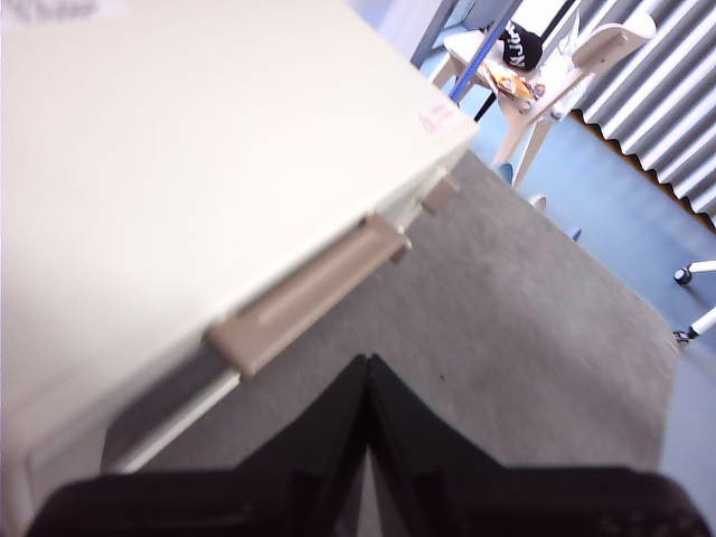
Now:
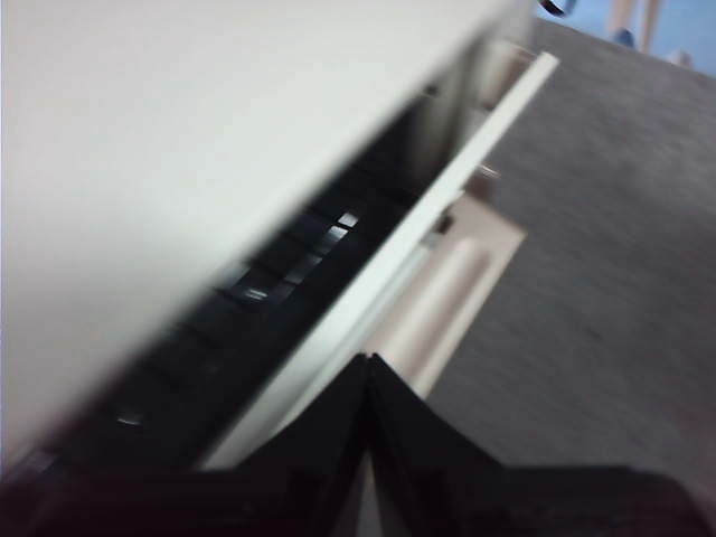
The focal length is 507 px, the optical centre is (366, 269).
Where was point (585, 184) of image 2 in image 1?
[459, 271]
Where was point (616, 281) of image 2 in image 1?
[463, 344]
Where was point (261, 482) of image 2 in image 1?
on the gripper
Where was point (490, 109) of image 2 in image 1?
[425, 207]
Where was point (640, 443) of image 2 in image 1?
hidden
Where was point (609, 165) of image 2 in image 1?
[476, 263]
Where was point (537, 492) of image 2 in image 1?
on the gripper
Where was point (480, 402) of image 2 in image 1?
hidden
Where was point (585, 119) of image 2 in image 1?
[469, 225]
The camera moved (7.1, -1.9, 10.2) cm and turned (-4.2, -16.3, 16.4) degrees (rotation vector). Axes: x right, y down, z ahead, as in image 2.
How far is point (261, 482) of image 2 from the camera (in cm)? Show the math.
Match in image 1: it moves with the camera, so can't triangulate
Depth by eye ≈ 5.6 cm
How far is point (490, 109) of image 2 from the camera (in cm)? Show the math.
Match in image 1: (425, 207)
Lens distortion: small
Without the rotation = (425, 207) rotated by (4.2, 16.3, -16.4) degrees = (552, 126)
Shift in x = 552 − 490 = 62 px
Pixels from centre = 552 − 366 = 186 px
Depth = (focal length × move right − pixels from centre × move ahead) ÷ shift = (507 × 7.1 − 186 × 10.2) ÷ 62 = (3599.7 − 1897.2) ÷ 62 = 1702.5 ÷ 62 = 27.5 cm
